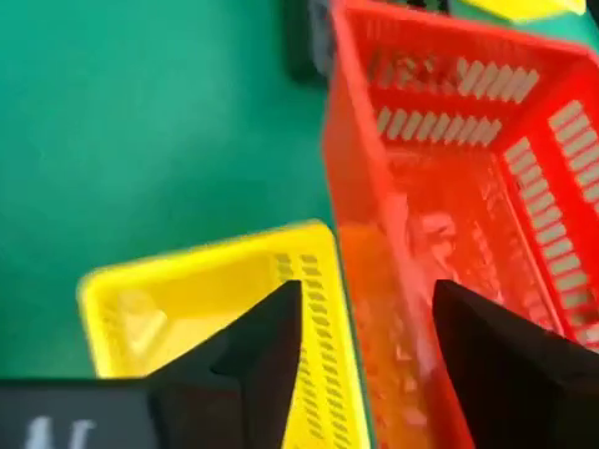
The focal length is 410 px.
The lateral offset of the yellow basket near [154, 306] from the gripper fingertips is 10.3 centimeters to the left.
From the viewpoint of this photo, the yellow basket near [154, 306] is 21.1 centimeters away.
Per the wrist feed, pointing the jaws at the yellow basket near [154, 306] needs a move down.
